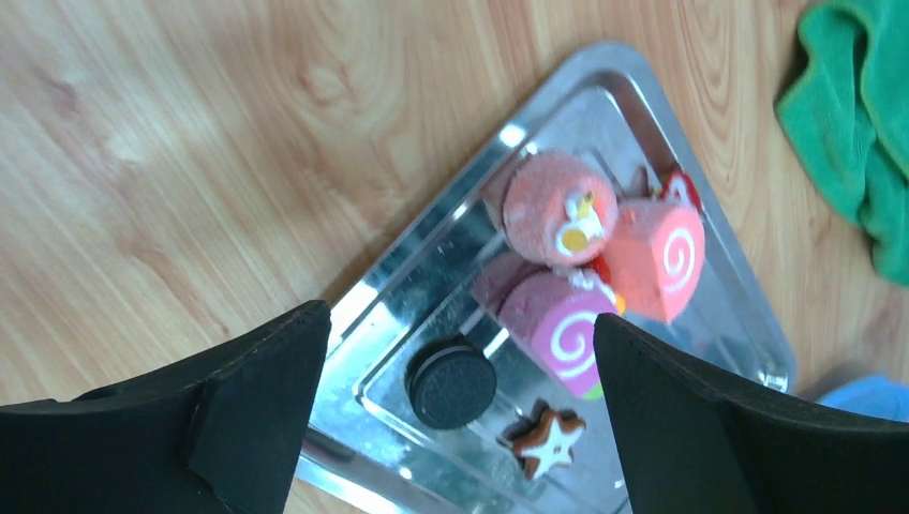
From the camera's view, if the gripper moved a little leftward, would the space between it and the fuzzy pink sweet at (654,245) get smaller or larger?
Answer:
Larger.
If a crop box centered on the black disc were slid until it was centered on the fuzzy pink sweet, would it slide left or right?
Answer:
Right.
